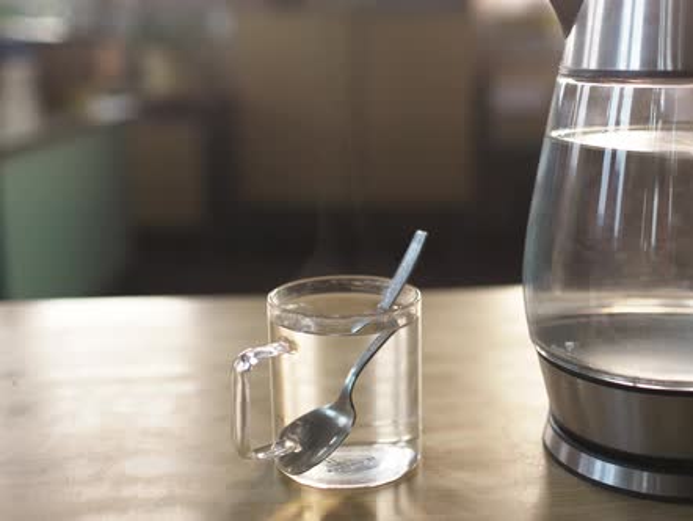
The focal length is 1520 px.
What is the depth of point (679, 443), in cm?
72.3
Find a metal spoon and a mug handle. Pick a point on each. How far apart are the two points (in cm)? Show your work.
Metal spoon: pixel (341, 410), depth: about 74.0 cm
Mug handle: pixel (245, 402), depth: about 71.5 cm
Difference across the image: about 4.4 cm
Depth difference = 74.0 - 71.5 = 2.5 cm
Total distance = sqrt(difference across the image^2 + depth difference^2) = sqrt(4.4^2 + 2.5^2) = 5.1 cm
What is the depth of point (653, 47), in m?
0.700
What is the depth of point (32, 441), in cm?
78.8
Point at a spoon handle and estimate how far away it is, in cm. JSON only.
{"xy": [403, 270], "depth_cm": 75.1}
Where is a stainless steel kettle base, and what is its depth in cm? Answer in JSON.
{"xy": [671, 477], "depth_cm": 72.5}
